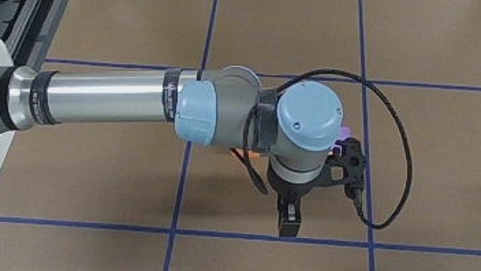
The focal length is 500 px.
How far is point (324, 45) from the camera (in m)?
1.30
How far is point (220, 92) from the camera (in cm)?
59.4
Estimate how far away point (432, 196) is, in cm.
106.4
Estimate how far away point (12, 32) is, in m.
2.27
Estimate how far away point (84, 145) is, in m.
1.13
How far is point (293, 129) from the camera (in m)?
0.56
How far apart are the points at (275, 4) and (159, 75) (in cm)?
71.6
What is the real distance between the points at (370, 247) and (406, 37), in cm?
56.9
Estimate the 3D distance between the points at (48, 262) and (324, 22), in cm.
85.4
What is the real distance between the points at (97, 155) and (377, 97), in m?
0.66
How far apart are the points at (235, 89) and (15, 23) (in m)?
2.05
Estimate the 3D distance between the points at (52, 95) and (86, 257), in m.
0.43
